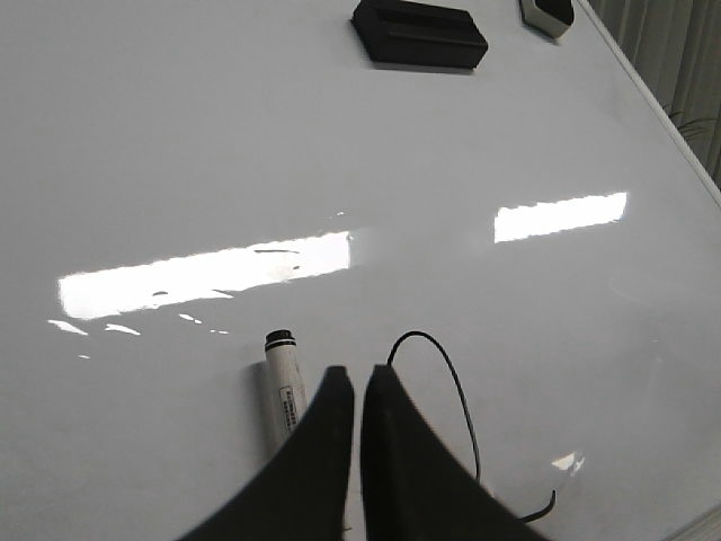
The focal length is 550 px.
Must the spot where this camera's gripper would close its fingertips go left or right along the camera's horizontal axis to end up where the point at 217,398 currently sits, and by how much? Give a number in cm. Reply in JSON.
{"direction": "left", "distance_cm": 6.8}

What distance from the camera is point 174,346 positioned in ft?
0.886

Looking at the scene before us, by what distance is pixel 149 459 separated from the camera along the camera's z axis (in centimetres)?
24.1

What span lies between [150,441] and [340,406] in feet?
0.605

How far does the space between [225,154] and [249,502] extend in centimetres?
29.6

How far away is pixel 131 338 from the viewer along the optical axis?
263 mm

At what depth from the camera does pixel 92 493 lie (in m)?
0.226

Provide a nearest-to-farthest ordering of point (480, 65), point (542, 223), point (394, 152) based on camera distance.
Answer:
point (394, 152) < point (542, 223) < point (480, 65)

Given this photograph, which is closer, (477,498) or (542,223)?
(477,498)

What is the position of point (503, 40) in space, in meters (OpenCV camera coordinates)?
(0.149, -0.218, 0.587)

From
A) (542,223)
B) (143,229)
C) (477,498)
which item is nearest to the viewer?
(477,498)

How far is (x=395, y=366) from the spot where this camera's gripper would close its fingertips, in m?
0.209

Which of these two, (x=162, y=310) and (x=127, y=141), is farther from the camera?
(x=127, y=141)

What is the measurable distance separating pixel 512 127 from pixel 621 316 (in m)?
0.190

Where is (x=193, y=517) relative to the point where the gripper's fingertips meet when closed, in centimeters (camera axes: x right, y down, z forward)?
(-7.1, 8.1, 12.1)

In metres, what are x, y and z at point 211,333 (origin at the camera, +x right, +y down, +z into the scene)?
(-0.076, 0.043, 0.282)

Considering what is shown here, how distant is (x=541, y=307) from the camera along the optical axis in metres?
0.405

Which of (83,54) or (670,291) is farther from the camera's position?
(670,291)

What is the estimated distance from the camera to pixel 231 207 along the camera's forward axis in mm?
325

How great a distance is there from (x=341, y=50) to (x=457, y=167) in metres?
0.134

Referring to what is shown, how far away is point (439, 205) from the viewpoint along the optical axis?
41.1 cm

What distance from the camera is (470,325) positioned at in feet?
1.195

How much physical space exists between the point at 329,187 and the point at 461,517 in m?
0.313

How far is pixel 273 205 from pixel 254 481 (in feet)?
0.902

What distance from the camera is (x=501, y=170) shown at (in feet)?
1.546

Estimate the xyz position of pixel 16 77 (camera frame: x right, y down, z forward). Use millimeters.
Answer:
(-187, -92, 303)

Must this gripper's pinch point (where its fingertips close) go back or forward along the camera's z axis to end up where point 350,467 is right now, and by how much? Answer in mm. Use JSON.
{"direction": "back", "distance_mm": 33}
